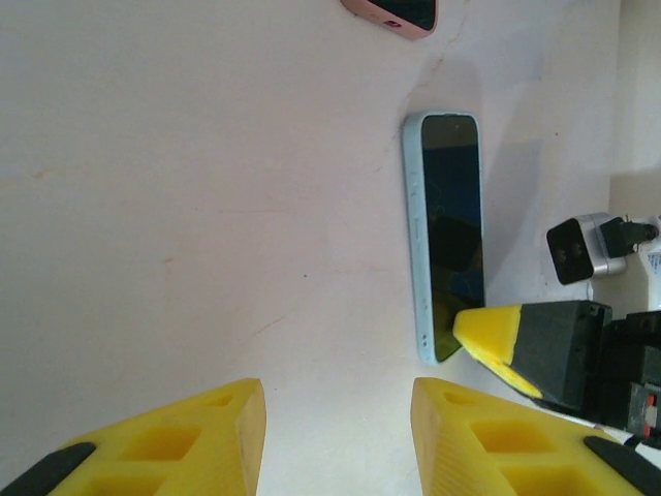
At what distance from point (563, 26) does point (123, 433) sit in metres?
0.513

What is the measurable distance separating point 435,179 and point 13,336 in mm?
199

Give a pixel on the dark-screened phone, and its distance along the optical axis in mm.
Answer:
[451, 217], 245 mm

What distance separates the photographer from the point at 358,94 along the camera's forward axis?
0.195 m

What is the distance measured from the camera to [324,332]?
186 millimetres

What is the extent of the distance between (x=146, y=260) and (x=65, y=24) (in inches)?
2.70

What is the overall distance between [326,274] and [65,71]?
12.0 cm

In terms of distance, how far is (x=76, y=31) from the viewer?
11.1 centimetres

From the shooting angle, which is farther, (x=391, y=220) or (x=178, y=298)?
(x=391, y=220)

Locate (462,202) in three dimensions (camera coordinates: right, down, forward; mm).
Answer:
(82, -28, 253)

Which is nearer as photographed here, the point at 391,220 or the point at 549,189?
the point at 391,220

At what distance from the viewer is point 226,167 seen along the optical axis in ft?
0.479

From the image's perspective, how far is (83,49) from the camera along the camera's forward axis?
11.2 cm

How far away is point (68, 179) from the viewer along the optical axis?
4.37 inches

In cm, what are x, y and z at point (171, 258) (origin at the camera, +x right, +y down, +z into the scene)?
(-5.2, 0.4, 13.3)

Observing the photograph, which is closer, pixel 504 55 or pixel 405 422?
pixel 405 422

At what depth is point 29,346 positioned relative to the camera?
107mm

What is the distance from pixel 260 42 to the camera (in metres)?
0.154

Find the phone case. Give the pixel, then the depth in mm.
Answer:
(413,228), 230 mm
